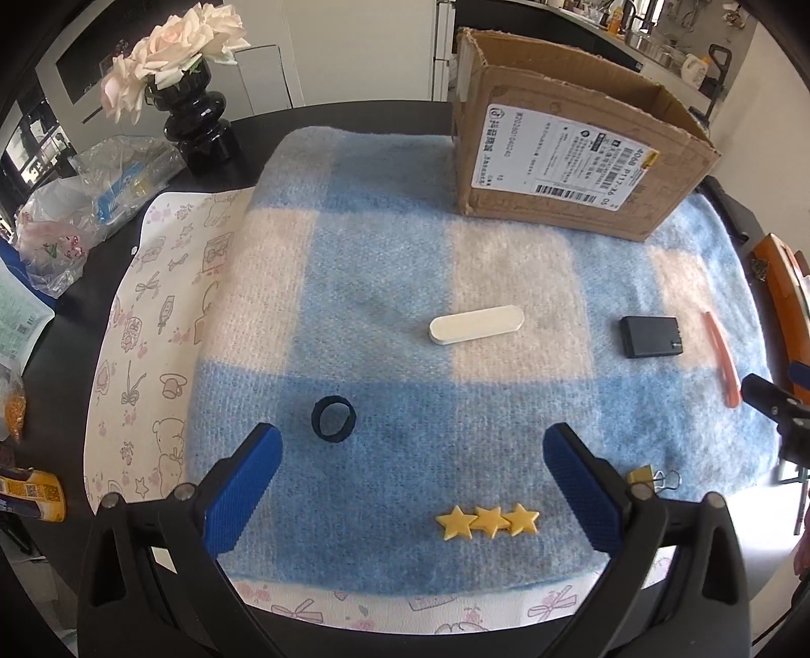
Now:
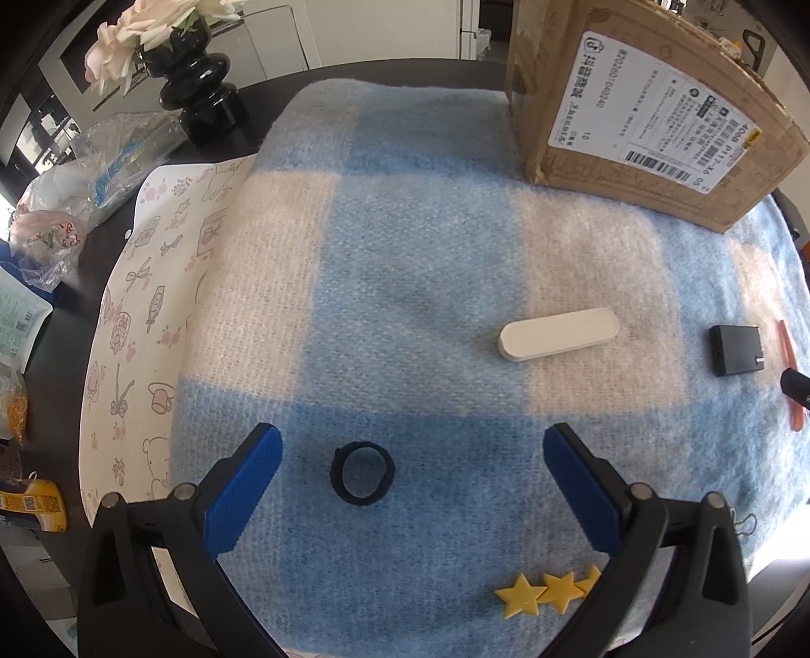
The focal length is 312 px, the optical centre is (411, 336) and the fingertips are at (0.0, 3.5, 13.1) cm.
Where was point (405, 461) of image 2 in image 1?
[363, 413]
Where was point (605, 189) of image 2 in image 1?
[524, 215]
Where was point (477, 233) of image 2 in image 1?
[418, 256]
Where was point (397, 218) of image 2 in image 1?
[360, 246]
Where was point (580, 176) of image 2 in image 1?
[501, 207]
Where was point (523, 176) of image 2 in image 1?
[457, 210]
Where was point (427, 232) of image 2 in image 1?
[381, 256]
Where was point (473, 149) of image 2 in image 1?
[420, 190]
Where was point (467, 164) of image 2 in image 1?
[414, 202]
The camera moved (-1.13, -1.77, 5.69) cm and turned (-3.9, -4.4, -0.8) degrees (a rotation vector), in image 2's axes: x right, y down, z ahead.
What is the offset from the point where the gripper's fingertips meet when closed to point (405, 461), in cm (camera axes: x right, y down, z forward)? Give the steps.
Match in image 1: (363, 413)
Lens distortion: small
Corrected for the turn = (363, 413) rotated by (3.9, 4.4, 0.8) degrees = (387, 390)
Disparity in y = 390 − 461 = -71 px
Pixels from centre = 390 − 336 = 54 px
Depth = (focal length × move down − pixels from centre × move ahead) ÷ disparity = (312 × (-1.77) − 54 × 5.69) ÷ (-71) = (-552.24 − 307.26) ÷ (-71) = -859.5 ÷ (-71) = 12.1 cm
Right of the camera ≈ -0.2 cm
Down from the camera ≈ 5.2 cm
From the fingertips = (right, down, depth) − fingertips = (-0.2, 5.2, 12.1) − (0.0, 3.5, 13.1) = (-0.2, 1.7, -1.0) cm
Would the fingertips close on that exact spot? maybe
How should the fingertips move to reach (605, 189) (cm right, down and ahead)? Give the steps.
Match in image 1: (524, 215)
Lens distortion: too large to triangulate
Estimated depth ≈ 14.4 cm
Right of the camera ≈ 11.6 cm
Down from the camera ≈ -8.8 cm
From the fingertips = (right, down, depth) − fingertips = (11.6, -8.8, 14.4) − (0.0, 3.5, 13.1) = (11.6, -12.3, 1.3) cm
Would the fingertips close on that exact spot? no
